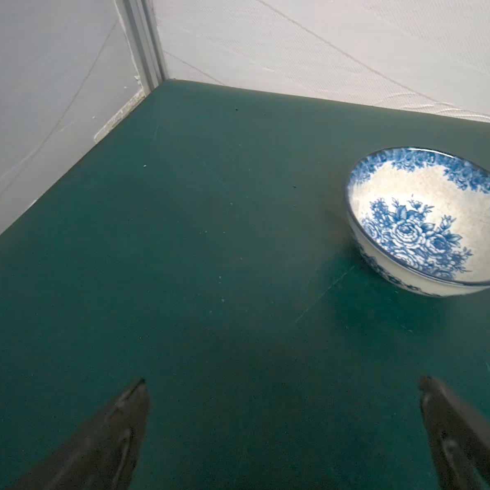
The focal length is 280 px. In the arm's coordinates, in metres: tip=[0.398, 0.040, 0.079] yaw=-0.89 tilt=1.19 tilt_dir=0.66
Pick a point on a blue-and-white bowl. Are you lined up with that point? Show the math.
Blue-and-white bowl: at (443, 227)
Where the gripper would land if it went straight down: (275, 435)
Offset right in the picture: about 0.134 m
Offset up in the picture: about 0.127 m
Picture right, in the arm's axes = (cos(yaw), sin(yaw)) = (cos(-0.89), sin(-0.89)) = (0.629, -0.777)
Picture up, in the arm's axes = (-sin(yaw), cos(yaw)) = (0.777, 0.629)
Move = offset right * picture right + offset up * picture up = 0.134 * (0.629, -0.777) + 0.127 * (0.777, 0.629) = (0.183, -0.024) m
Goal = tip + move = (0.398, 0.040) + (0.183, -0.024) = (0.581, 0.016) m
Distance to move = sqrt(0.183^2 + (-0.024)^2) = 0.185 m
Lined up (within 0.02 m)? 0.185 >= 0.02, so no
